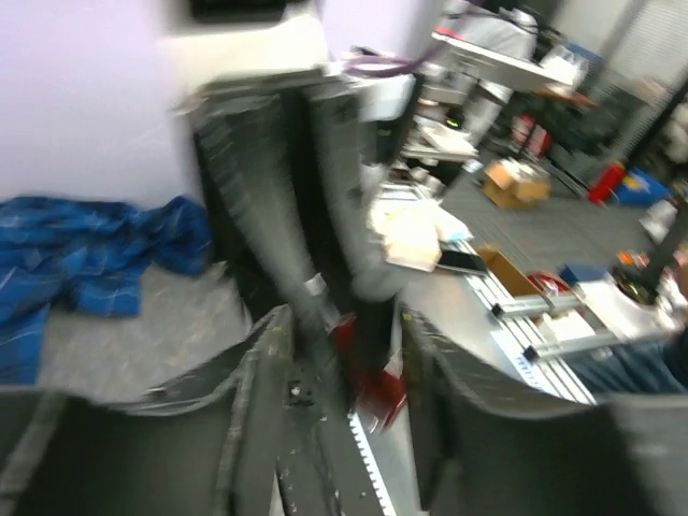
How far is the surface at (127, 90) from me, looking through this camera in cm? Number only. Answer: 62.8
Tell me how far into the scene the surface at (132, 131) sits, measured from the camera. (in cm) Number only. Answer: 66.9
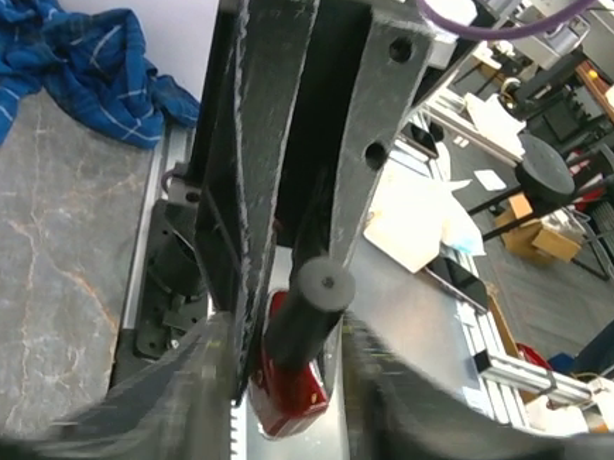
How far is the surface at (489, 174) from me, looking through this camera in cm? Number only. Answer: 345.7
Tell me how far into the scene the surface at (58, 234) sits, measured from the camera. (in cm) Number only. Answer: 52.2
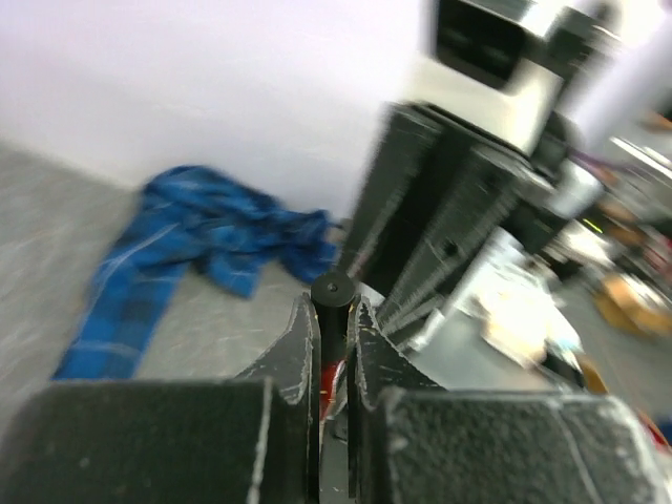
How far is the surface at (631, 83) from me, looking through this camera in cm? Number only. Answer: 61.9
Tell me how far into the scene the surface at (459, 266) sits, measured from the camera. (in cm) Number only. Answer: 17.8
